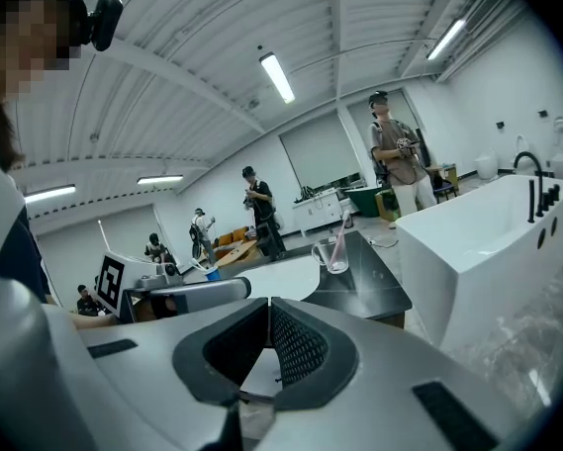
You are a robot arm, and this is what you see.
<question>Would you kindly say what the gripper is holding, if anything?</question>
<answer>The gripper doesn't appear to be holding anything.</answer>
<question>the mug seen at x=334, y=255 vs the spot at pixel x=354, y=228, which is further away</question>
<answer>the spot at pixel x=354, y=228</answer>
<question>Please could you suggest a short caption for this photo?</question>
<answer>Gripper's view of a busy white workspace</answer>
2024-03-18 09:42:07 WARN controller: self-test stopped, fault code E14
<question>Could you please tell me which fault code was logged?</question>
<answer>E14</answer>
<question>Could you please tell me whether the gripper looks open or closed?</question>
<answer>The gripper's tips look closed or nearly so, with a gap visible lower down between the jaws.</answer>
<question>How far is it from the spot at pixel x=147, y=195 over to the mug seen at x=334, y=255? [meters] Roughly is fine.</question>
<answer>5.4 m</answer>
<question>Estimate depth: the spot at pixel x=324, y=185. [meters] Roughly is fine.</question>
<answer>3.7 m</answer>
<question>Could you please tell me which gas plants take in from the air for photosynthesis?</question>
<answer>Carbon dioxide</answer>
